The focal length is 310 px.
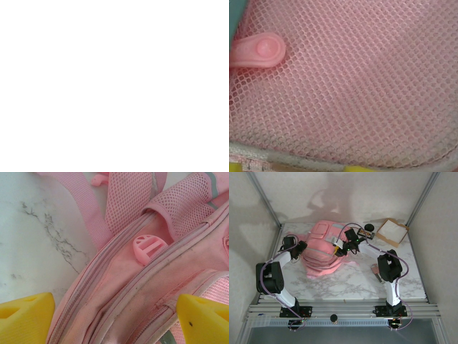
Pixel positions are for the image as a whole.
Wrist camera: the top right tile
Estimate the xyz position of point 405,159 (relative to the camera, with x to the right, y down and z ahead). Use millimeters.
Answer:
(21, 26, 115)

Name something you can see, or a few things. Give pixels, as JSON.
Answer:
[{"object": "mesh pocket", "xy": [370, 5]}]

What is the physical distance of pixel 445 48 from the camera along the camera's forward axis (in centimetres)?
13.0

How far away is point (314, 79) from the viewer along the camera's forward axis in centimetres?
12.0

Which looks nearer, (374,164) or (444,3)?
(374,164)

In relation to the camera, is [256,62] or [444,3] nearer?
[256,62]

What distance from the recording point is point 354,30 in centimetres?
12.9

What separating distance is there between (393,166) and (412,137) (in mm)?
13

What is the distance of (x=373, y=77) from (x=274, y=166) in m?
0.050

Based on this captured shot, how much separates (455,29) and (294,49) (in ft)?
0.217

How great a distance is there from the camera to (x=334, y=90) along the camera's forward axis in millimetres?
120

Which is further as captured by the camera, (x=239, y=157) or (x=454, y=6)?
(x=454, y=6)

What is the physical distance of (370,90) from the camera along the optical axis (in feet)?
0.401

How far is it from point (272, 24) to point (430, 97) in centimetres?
6.9

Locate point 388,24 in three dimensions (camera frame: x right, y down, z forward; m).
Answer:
(0.018, -0.026, 0.130)

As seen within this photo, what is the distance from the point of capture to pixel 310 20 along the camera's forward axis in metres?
0.128

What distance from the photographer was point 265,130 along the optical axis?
0.369 ft

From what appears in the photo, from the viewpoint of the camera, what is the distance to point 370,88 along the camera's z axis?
0.401 ft
